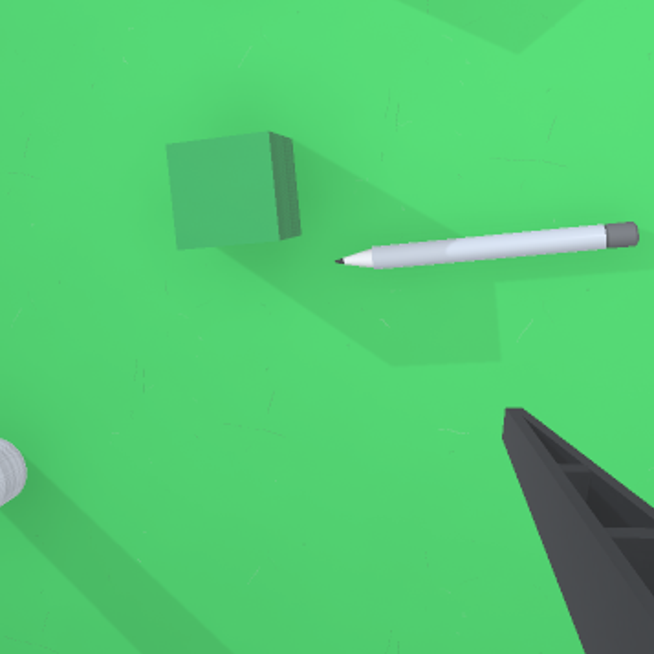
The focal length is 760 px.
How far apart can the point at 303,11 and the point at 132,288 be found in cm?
13.3

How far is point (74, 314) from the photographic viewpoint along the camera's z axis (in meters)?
0.327

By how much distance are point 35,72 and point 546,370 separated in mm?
243

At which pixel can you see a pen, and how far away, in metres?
(497, 246), 0.283 metres

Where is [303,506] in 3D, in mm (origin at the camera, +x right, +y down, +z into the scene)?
(-10, 74, 323)

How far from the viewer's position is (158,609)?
1.125 feet

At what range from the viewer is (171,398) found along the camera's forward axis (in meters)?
0.325

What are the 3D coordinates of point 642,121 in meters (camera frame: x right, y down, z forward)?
(0.113, -0.074, 0.276)

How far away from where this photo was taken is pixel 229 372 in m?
0.319

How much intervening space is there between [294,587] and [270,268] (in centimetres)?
13.4

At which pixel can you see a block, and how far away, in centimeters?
[233, 191], 26.6 centimeters

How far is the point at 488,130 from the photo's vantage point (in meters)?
0.285

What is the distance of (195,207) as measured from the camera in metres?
0.270

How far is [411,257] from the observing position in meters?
0.289

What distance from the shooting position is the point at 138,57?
0.994 ft
